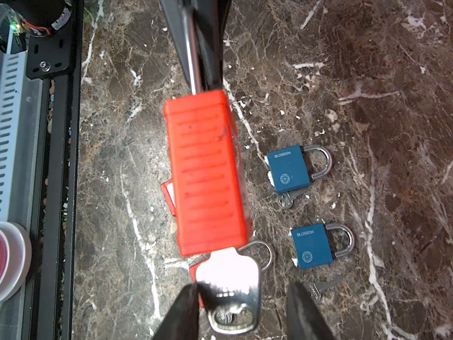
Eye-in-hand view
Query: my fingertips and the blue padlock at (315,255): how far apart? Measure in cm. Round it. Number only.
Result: 20
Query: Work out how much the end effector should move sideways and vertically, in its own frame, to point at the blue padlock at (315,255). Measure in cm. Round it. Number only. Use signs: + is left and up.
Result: (-8, -13)
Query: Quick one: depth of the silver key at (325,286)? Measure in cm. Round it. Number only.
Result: 27
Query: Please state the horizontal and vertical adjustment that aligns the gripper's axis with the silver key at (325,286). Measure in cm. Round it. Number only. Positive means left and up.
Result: (-9, -15)
